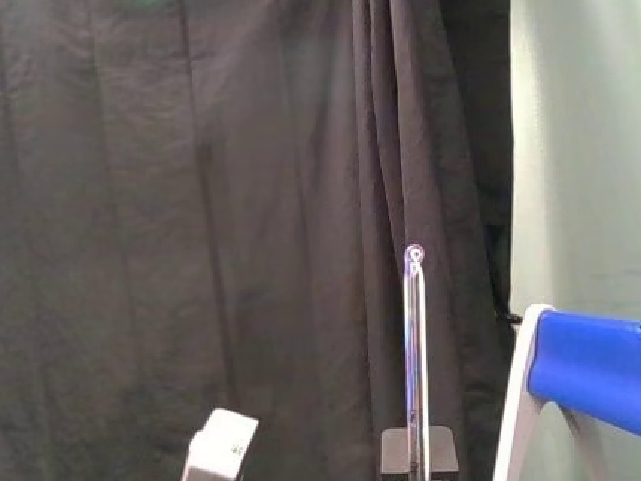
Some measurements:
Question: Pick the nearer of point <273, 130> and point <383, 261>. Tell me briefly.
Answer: Closer: point <383, 261>

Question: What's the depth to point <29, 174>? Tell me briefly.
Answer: About 123.8 cm from the camera.

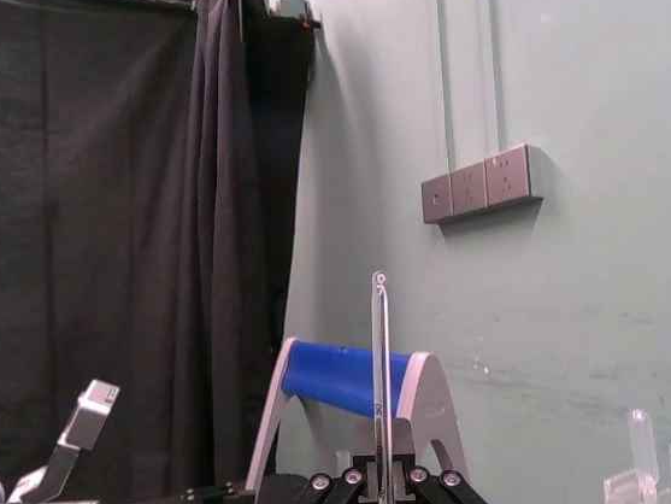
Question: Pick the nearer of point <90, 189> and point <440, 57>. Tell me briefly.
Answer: Closer: point <440, 57>

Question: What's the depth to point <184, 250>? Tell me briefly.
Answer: About 115.7 cm from the camera.

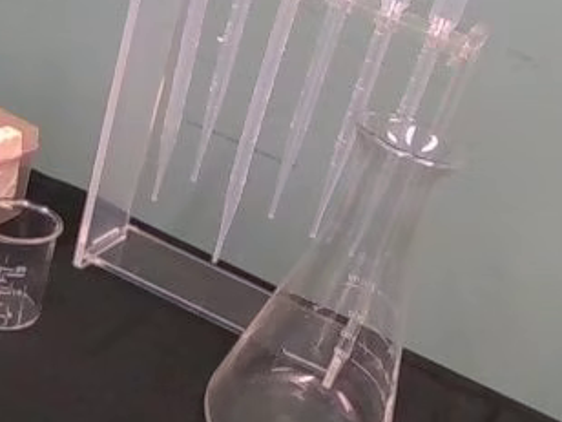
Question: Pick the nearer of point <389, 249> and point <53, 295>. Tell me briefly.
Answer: Closer: point <389, 249>

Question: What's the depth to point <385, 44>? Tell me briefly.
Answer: About 32.2 cm from the camera.

